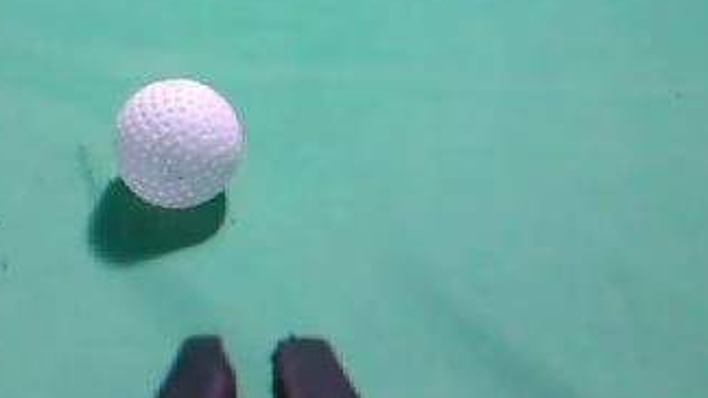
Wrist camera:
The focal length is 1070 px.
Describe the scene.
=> A pale, dimpled ball rests on a plain green surface and casts a dark shadow beside it. The tips of two dark gripper fingers are visible at the bottom edge. The rest of the surface is mostly empty, with a few faint marks and specks.
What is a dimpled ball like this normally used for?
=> Playing sports or games
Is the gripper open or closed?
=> Slightly open
Determine whether the ball at (180, 145) is narrower than 2 centimetres. Format: JSON
=> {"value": false}
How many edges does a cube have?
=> A cube has 12 edges.
